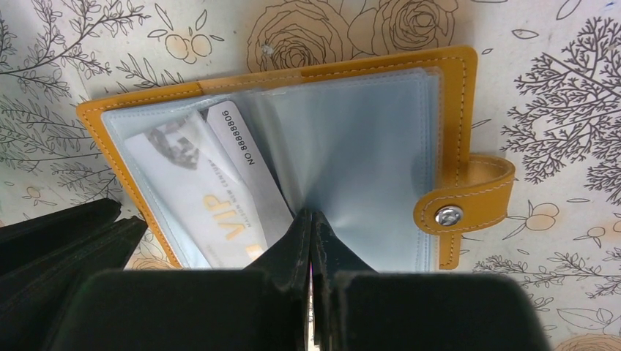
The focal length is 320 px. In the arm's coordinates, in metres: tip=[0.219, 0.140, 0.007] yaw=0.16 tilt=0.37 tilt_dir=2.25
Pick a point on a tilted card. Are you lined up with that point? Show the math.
Tilted card: at (212, 194)
Where the gripper would land: (313, 211)
Gap right in the picture ≈ -0.046 m
Gap up in the picture ≈ 0.012 m
Picture right, in the arm's axes = (cos(yaw), sin(yaw)) = (cos(0.16), sin(0.16)) = (0.987, 0.159)
Picture up, in the arm's axes = (-sin(yaw), cos(yaw)) = (-0.159, 0.987)
Move = gap right × picture right + gap up × picture up = -0.046 × (0.987, 0.159) + 0.012 × (-0.159, 0.987) = (-0.047, 0.005) m
Target = tip + move = (0.219, 0.140) + (-0.047, 0.005) = (0.172, 0.145) m
Distance to move = √((-0.047)² + 0.005²) = 0.047 m
Lined up (within 0.02 m)? 0.047 ≥ 0.02, so no
